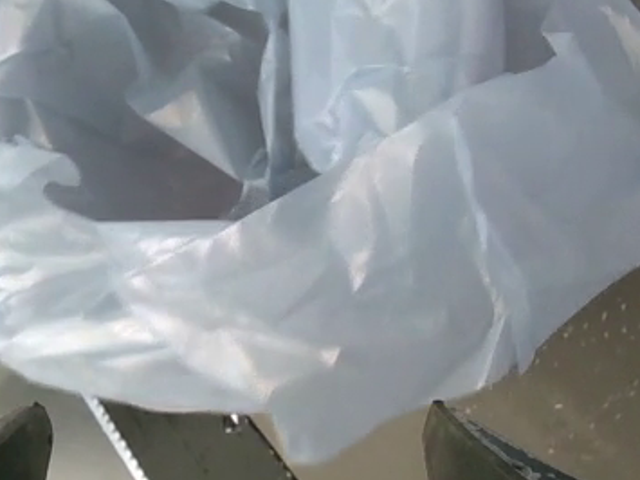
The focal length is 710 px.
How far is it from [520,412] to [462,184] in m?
0.323

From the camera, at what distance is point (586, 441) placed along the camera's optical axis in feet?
1.404

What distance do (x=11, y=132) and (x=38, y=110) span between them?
19mm

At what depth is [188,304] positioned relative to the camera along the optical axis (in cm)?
18.1

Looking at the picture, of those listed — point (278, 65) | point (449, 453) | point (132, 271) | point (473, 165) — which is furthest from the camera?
point (278, 65)

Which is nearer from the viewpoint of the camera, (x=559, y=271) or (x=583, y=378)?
(x=559, y=271)

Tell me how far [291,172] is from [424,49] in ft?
0.445

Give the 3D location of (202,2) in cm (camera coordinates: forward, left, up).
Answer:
(33.7, 5.5, 10.9)

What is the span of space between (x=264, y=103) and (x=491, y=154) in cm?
19.8

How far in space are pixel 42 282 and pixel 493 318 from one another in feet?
0.485

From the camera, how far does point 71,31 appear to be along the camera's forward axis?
333 mm

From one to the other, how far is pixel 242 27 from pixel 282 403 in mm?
236

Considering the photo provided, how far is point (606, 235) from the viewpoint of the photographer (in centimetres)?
18.4

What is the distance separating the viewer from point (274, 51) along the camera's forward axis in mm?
337

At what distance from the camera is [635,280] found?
0.431 m

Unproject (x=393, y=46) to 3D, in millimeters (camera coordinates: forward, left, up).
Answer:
(211, -20, 55)

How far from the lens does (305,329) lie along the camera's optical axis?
0.170m

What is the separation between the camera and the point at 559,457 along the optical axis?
1.422ft

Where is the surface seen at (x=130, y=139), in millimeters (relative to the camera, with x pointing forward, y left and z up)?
(362, 97, 51)

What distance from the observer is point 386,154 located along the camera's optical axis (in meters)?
0.170

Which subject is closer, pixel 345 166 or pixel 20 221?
pixel 345 166

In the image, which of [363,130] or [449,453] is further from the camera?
[363,130]

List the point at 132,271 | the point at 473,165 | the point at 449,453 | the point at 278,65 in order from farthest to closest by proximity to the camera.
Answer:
the point at 278,65 > the point at 132,271 > the point at 473,165 > the point at 449,453
